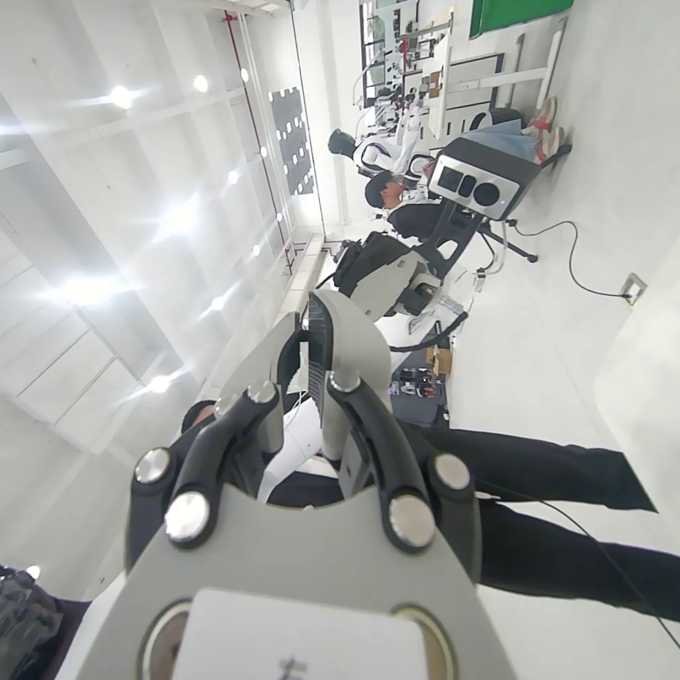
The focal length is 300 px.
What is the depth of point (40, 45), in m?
2.460
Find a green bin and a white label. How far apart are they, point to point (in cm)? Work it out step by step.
Green bin: at (497, 4), depth ≈ 163.5 cm
White label: at (237, 635), depth ≈ 4.4 cm
Difference in the image plane ≈ 206.5 cm
Depth difference = 163.5 - 4.4 = 159.1 cm
Straight-line distance = sqrt(difference in the image plane^2 + depth difference^2) = sqrt(206.5^2 + 159.1^2) = 260.7 cm
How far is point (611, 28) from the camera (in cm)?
130.9
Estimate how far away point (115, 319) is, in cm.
318.7
